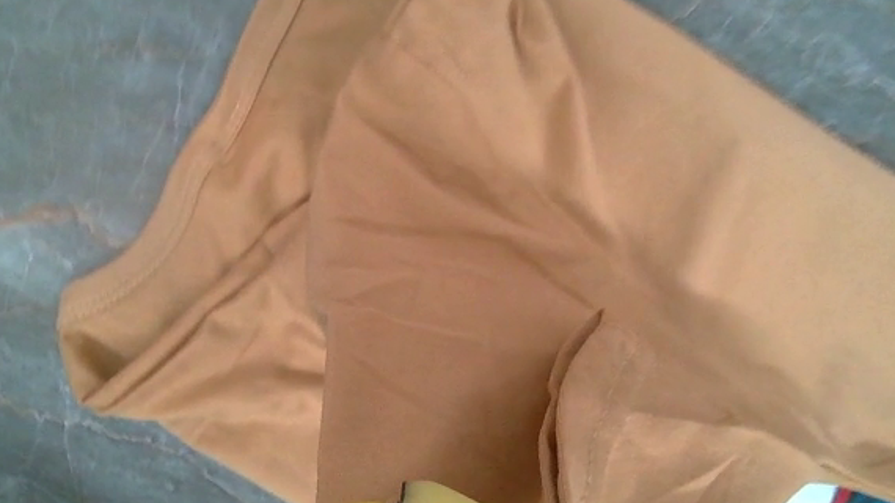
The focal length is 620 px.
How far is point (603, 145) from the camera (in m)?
0.21
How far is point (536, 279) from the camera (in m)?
0.22
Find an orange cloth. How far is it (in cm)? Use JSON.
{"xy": [600, 286], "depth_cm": 22.3}
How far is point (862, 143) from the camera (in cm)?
21.7
